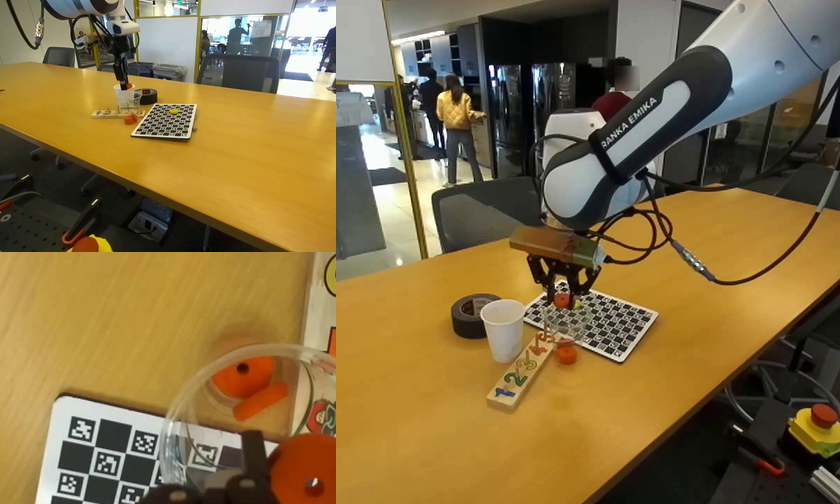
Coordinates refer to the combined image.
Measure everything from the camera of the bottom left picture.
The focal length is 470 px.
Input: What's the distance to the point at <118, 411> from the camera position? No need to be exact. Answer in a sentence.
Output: The point at <118, 411> sits about 30cm away.
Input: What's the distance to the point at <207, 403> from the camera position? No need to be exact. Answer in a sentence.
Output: The point at <207, 403> sits about 30cm away.
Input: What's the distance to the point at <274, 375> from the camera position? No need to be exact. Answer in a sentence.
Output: The point at <274, 375> sits about 28cm away.
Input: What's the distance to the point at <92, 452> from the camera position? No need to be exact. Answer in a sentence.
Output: The point at <92, 452> sits about 31cm away.
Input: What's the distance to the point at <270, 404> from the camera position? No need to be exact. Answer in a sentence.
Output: The point at <270, 404> sits about 27cm away.
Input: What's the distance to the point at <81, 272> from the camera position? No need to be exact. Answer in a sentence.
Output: The point at <81, 272> sits about 28cm away.
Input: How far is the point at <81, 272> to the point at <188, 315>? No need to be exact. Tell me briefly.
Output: About 6cm, straight-line.
